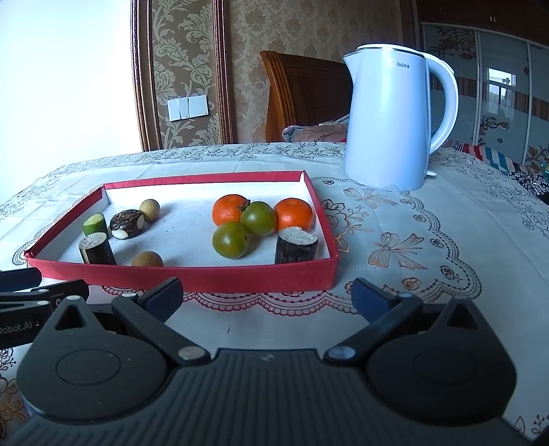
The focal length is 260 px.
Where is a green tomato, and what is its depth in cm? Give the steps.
Position in the image: (231, 237)
Opposite edges: (228, 258), (232, 221)
Span in pixels = √((232 - 228)² + (258 - 221)²) = 37 px
Physical span ≈ 3.3 cm
Distance from the camera = focal length · physical span / span in pixels = 260 · 3.3 / 37 = 23.2 cm
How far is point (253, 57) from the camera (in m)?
1.086
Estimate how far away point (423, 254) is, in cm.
22.1
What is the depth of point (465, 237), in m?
0.241
